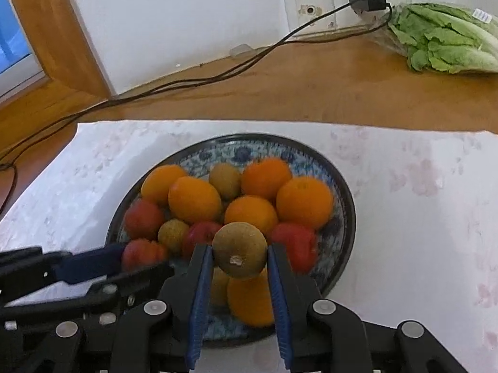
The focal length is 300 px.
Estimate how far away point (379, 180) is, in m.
0.207
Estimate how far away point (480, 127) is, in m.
0.231
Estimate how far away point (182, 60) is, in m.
0.473
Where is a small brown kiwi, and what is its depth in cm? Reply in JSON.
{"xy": [240, 250], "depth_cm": 11.5}
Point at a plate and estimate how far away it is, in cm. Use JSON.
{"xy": [346, 233], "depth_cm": 16.6}
